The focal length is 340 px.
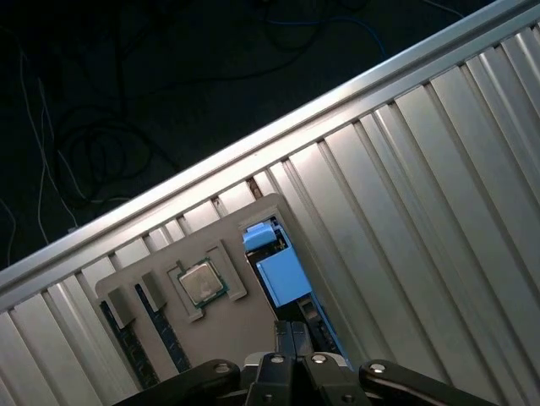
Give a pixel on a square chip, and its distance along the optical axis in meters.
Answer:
(201, 284), 0.315 meters

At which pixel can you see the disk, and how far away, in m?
(282, 275), 0.175 m

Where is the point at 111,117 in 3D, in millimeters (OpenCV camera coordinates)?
(-548, -298, 1157)

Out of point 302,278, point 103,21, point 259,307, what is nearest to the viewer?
point 302,278

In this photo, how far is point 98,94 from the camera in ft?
3.79

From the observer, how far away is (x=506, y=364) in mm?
333

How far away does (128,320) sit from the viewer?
1.038ft

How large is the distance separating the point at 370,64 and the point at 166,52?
703mm

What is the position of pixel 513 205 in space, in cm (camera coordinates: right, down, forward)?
(24.4, 0.2, 33.1)

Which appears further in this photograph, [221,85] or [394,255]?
[221,85]

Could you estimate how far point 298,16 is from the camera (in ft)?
3.76

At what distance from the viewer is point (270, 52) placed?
114.9cm

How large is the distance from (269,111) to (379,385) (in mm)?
1117

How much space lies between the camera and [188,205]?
1.098 feet

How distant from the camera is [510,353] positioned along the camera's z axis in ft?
1.09

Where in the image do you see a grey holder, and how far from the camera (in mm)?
(222, 325), 327 mm

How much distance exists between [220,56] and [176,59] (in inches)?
5.96

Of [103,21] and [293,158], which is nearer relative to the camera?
[293,158]

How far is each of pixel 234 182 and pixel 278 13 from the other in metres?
1.03

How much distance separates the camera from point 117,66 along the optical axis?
1150 millimetres
